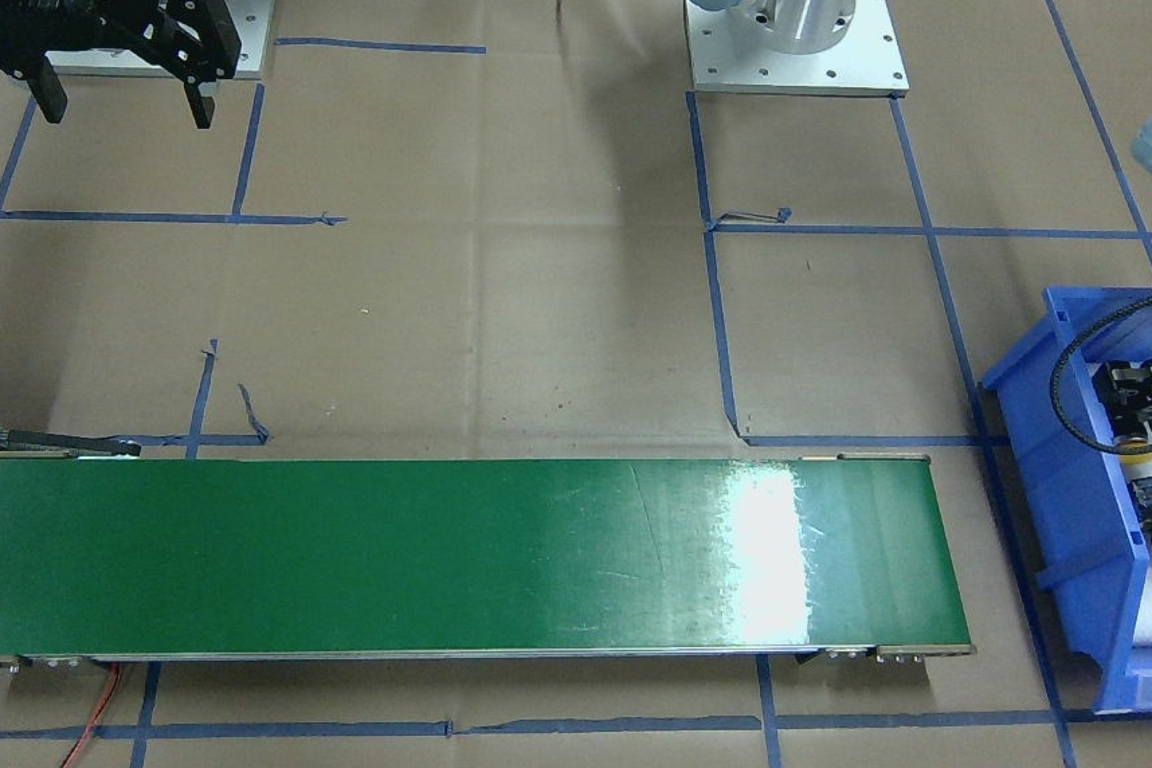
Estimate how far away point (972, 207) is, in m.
1.016
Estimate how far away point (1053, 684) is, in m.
0.772
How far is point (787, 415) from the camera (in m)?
0.878
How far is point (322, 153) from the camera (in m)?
1.009
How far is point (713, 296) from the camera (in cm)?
94.4
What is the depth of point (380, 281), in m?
0.935
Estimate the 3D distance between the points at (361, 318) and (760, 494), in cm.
40.8
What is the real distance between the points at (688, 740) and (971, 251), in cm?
57.8
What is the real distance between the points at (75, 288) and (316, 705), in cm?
46.5
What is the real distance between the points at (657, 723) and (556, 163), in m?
0.566
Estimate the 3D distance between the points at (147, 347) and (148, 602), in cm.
27.4
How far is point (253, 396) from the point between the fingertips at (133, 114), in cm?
34.5
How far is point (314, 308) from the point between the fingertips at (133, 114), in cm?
34.6
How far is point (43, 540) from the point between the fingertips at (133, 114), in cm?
35.3
